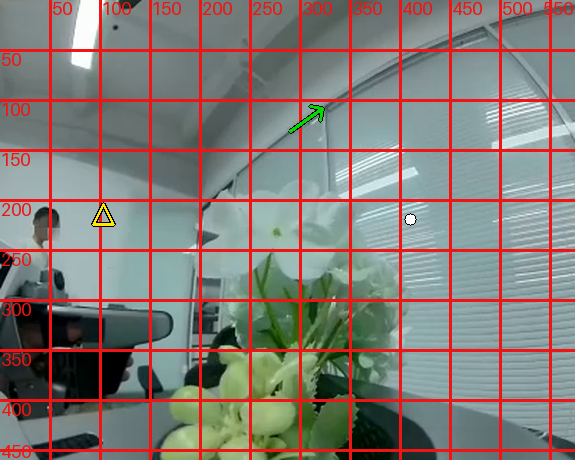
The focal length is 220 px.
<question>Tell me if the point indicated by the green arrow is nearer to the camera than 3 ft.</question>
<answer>no</answer>
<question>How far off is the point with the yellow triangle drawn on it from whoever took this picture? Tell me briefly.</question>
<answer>I'd estimate 6 ft.</answer>
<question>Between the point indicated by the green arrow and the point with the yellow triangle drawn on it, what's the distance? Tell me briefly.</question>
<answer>approx 8 ft</answer>
